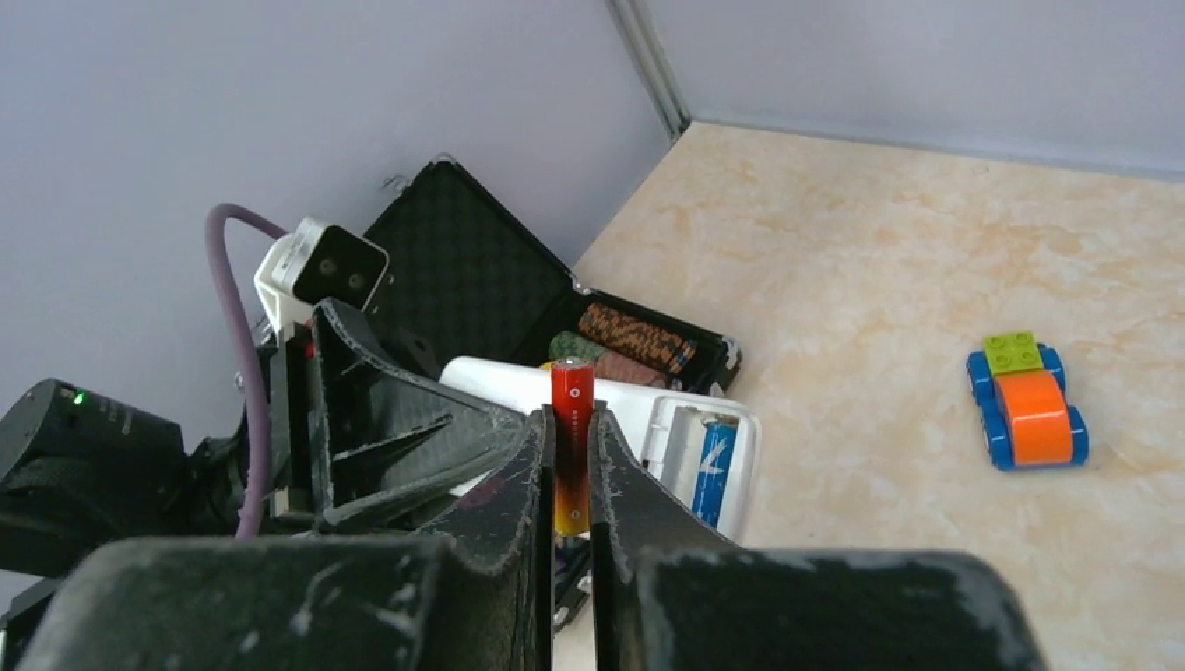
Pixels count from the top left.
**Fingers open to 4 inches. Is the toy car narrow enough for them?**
yes

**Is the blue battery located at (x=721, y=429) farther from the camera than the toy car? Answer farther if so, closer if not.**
closer

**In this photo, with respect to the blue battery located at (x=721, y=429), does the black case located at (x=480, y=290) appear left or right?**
left

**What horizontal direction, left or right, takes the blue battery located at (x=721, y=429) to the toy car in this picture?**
right

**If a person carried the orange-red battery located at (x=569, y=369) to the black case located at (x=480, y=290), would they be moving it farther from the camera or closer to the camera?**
farther

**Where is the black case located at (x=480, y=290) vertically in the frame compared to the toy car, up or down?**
up

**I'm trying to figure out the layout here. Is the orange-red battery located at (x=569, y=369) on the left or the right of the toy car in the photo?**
left

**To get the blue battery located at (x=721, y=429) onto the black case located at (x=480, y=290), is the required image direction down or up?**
up

